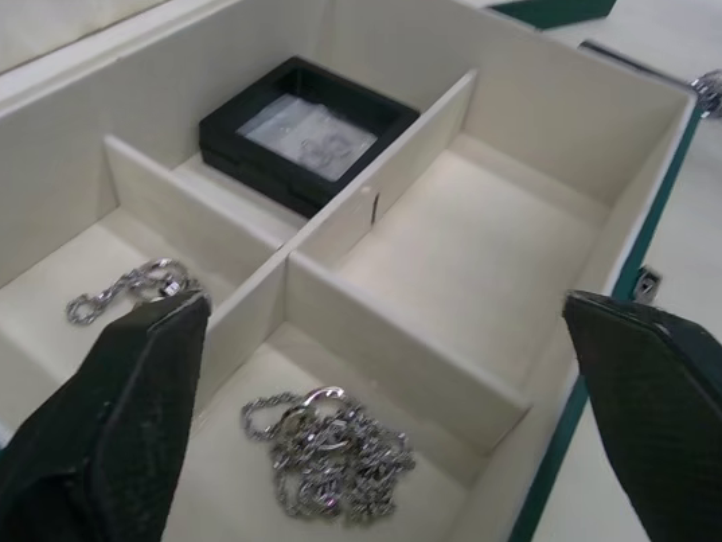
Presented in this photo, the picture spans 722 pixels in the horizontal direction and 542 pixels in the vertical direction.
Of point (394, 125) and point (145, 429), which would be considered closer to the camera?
point (145, 429)

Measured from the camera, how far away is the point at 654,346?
7.5cm

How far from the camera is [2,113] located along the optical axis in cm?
14.0

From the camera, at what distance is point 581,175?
0.229 m

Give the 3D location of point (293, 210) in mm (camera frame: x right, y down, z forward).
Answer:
(-26, -23, 205)

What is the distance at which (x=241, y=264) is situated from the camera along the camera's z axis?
0.167 metres

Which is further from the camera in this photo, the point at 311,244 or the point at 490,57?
the point at 490,57

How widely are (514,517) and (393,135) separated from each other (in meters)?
0.155

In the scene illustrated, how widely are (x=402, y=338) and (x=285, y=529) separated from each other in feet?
0.193

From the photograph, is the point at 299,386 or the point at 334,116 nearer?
the point at 299,386

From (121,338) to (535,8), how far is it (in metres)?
0.335

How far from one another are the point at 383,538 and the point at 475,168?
0.158 m

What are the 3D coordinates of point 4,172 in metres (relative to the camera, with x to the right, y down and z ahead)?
(-0.102, -0.028, 0.147)

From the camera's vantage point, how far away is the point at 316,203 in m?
0.197

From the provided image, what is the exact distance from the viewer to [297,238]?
0.156 meters

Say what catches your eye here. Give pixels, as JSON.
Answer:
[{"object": "bunched chain", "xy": [326, 452]}]

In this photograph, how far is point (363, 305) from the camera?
14.5cm

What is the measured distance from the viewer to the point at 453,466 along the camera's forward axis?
0.507ft
